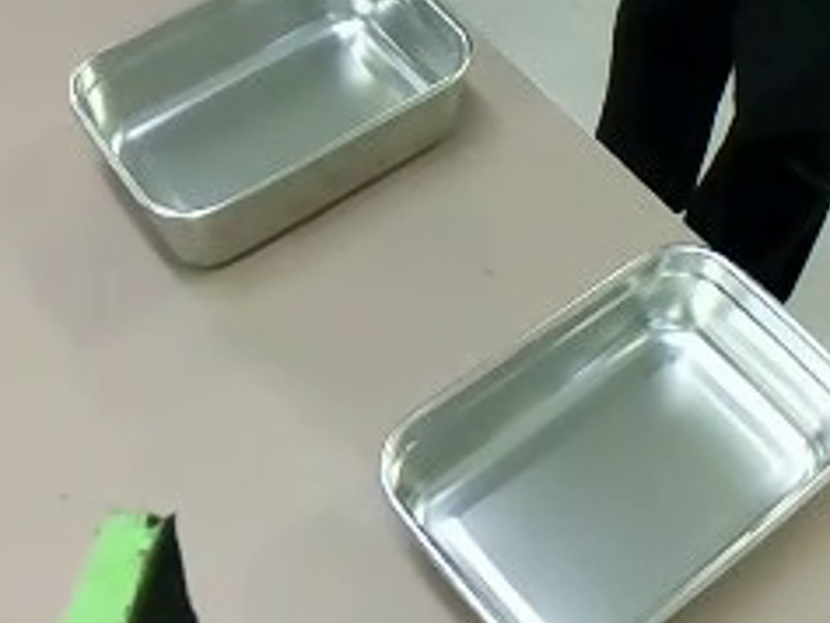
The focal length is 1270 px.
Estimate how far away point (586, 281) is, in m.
0.61
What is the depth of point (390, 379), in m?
0.57
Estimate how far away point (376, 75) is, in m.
0.68
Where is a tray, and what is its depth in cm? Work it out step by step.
Position in the image: (590, 481)
Opposite edges: (457, 586), (787, 316)
Span in the image = √((787 - 457)² + (586 - 316)²) = 426 px
Actual span ≈ 18.4 cm
Distance from the camera = focal length × actual span / span in the image = 1270 × 18.4 / 426 = 54.9 cm
